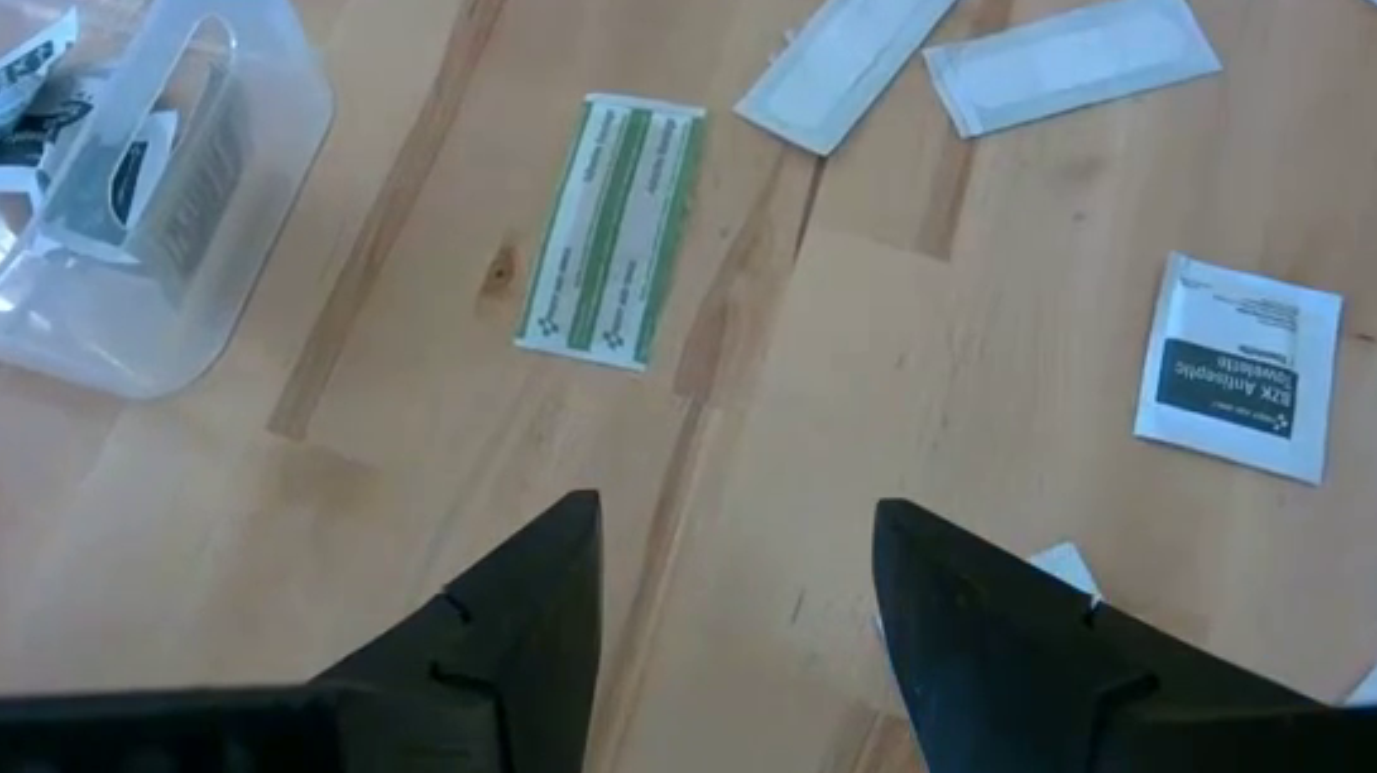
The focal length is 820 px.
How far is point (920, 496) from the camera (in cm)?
22.2
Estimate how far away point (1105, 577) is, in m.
0.214
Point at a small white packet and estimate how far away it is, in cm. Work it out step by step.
Location: (1118, 49)
Endpoints: (941, 96), (1199, 26)
Apparent size = sqrt((1199 - 941)^2 + (96 - 26)^2) = 267 px
True size: about 9.0 cm
Depth = focal length * true size / apparent size = 820 * 9.0 / 267 = 27.6 cm
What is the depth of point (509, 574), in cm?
8.0
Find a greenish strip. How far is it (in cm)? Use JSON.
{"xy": [612, 208], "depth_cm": 25.2}
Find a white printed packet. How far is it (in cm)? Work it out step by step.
Location: (1249, 329)
Endpoints: (1151, 344), (1330, 390)
Apparent size = sqrt((1330 - 1151)^2 + (390 - 344)^2) = 185 px
True size: about 4.9 cm
Depth = focal length * true size / apparent size = 820 * 4.9 / 185 = 21.7 cm
